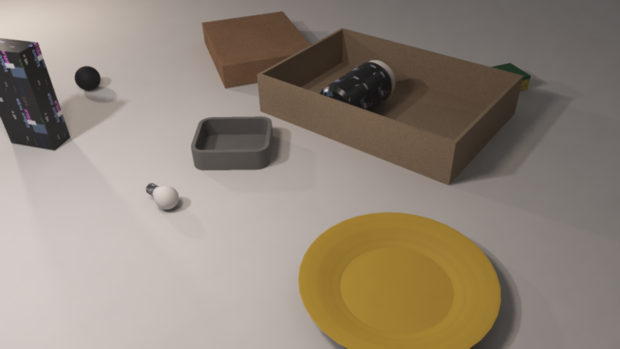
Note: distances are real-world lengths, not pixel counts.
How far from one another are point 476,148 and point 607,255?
0.819 feet

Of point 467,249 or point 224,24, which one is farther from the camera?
point 224,24

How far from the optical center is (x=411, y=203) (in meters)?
0.78

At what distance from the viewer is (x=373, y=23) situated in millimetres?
1332

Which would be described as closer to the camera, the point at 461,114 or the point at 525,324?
the point at 525,324

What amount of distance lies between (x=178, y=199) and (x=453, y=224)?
15.28 inches

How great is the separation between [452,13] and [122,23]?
0.84 m

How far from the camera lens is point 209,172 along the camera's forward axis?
85.3 centimetres

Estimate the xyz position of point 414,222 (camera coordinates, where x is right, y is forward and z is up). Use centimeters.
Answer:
(13.9, 71.9, -6.4)

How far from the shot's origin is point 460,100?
1009 mm

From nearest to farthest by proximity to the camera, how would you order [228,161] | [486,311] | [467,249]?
[486,311]
[467,249]
[228,161]

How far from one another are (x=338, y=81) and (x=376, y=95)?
0.243 feet

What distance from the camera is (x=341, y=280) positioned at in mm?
660

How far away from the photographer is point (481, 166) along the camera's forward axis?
2.777 ft

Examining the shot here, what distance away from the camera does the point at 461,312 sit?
0.61 meters

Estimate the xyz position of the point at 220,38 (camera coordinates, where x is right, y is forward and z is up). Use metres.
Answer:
(-0.192, 1.158, 0.291)

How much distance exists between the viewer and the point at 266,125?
91.8cm

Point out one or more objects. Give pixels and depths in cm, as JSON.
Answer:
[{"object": "ball", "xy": [87, 78], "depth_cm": 105.4}, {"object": "box", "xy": [250, 45], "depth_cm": 112.5}, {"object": "plate", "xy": [398, 284], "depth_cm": 65.2}, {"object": "bulb", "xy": [163, 195], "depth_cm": 76.0}]
